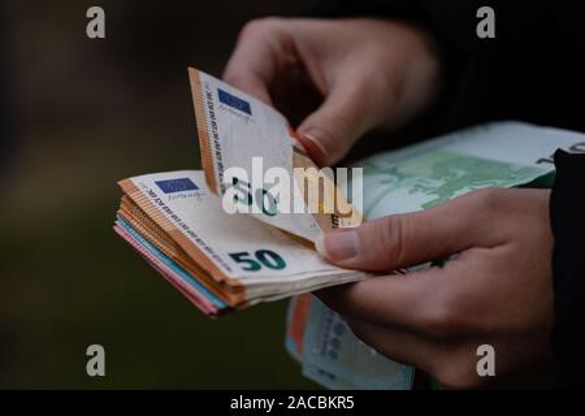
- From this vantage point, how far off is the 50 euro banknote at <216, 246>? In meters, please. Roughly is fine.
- Looks like 0.46 meters.
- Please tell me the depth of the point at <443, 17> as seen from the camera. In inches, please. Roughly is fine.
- Roughly 24 inches from the viewpoint.
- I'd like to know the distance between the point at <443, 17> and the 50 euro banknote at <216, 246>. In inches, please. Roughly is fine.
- Approximately 9 inches.
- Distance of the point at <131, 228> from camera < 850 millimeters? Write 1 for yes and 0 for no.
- 1
